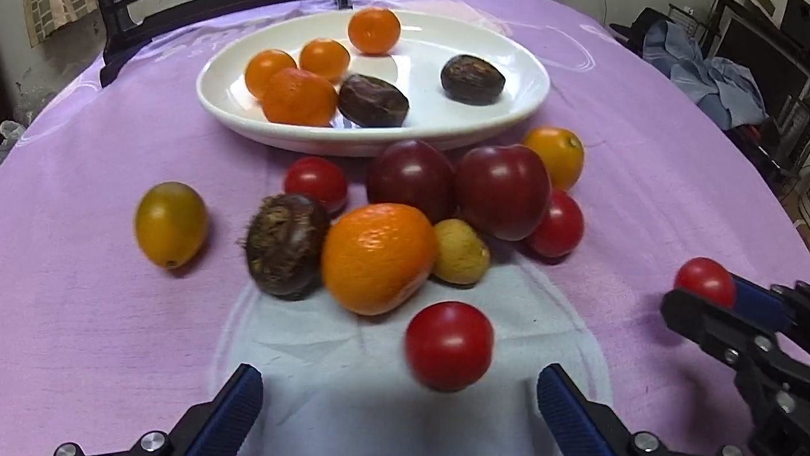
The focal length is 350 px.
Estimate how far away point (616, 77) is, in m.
0.296
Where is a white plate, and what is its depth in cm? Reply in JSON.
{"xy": [431, 39], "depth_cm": 28.4}
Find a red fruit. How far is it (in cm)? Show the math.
Location: (449, 338)
Edge pixels: (405, 346), (492, 346)
Apparent size = 492 − 405 = 87 px
Physical size ≈ 2.9 cm
Depth = focal length × physical size / apparent size = 350 × 2.9 / 87 = 11.7 cm
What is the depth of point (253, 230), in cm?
13.5
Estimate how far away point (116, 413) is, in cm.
10.5
